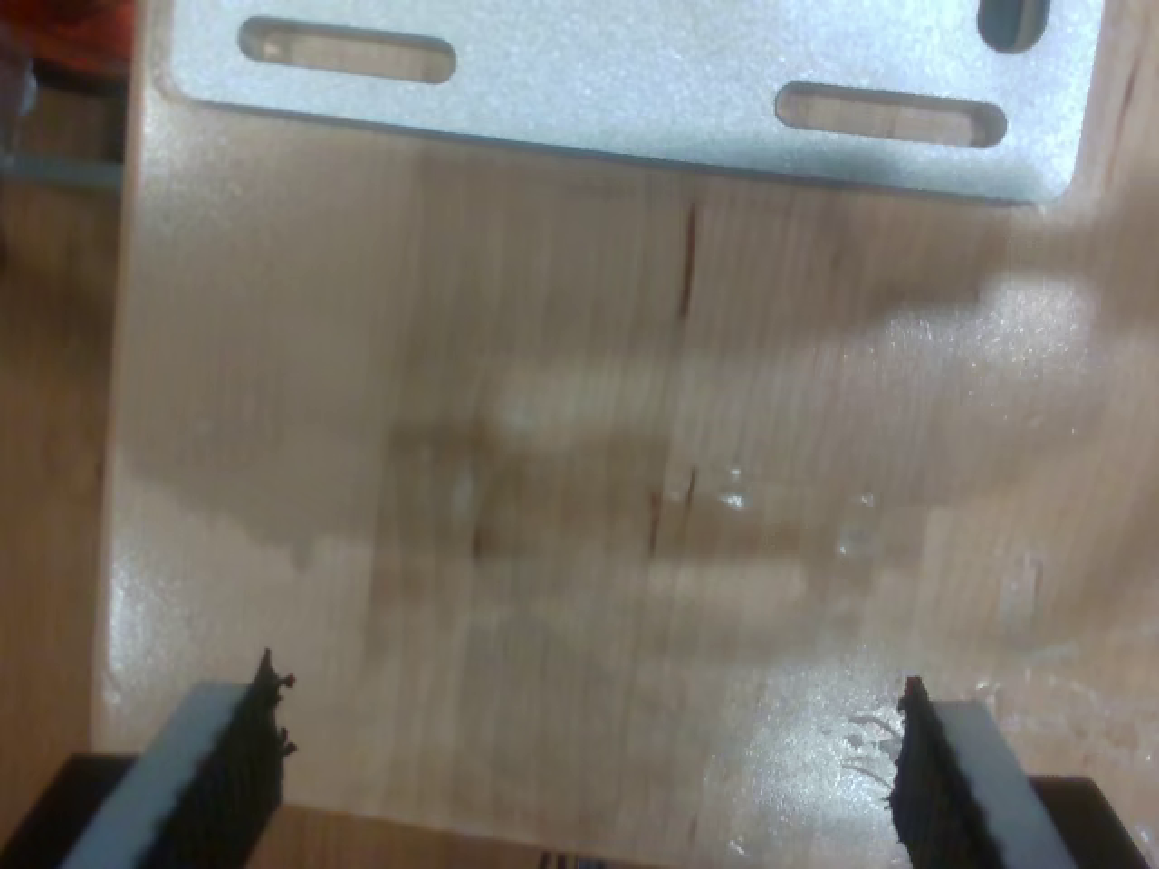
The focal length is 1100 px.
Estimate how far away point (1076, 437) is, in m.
0.166
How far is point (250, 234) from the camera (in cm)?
17.1
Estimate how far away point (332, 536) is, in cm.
17.9
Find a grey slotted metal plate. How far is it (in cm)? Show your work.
Pixel: (634, 82)
Endpoints: (205, 102), (1085, 102)
Span in pixels = 1085 − 205 = 880 px
Actual span ≈ 12.8 cm
Depth = focal length × actual span / span in pixels = 1100 × 12.8 / 880 = 16.0 cm
